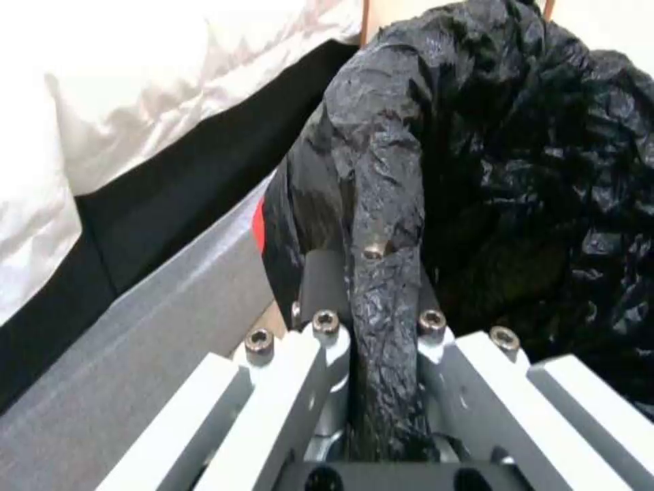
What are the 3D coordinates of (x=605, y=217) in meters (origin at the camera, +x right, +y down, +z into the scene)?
(0.156, -0.011, 0.184)

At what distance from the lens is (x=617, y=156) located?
17.2 cm

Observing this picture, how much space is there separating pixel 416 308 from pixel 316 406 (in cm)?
3.5

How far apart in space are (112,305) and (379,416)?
42.5 cm

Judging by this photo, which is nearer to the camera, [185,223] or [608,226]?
[608,226]

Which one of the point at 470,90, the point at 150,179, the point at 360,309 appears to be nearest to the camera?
the point at 360,309

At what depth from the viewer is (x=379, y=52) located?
133 mm

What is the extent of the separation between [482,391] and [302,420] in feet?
0.13

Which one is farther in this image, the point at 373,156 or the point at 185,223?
the point at 185,223

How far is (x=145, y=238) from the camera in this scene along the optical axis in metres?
0.42

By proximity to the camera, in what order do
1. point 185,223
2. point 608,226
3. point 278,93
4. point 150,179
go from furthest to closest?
point 278,93, point 185,223, point 150,179, point 608,226

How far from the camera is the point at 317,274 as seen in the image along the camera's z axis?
0.11m

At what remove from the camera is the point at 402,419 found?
85mm

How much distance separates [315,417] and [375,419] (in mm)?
16

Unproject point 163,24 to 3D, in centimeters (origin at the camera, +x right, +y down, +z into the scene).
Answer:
(-15.9, -16.1, 32.1)

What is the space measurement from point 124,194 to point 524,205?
0.40 m

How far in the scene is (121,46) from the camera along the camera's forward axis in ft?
0.94

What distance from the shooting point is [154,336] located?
0.44 m

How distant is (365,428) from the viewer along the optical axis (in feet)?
0.29

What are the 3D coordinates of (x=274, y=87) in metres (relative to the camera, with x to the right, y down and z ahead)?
(-0.094, -0.212, 0.597)

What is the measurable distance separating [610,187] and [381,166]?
15.2 cm

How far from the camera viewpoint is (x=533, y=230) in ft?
0.65

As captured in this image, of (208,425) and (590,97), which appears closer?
(208,425)
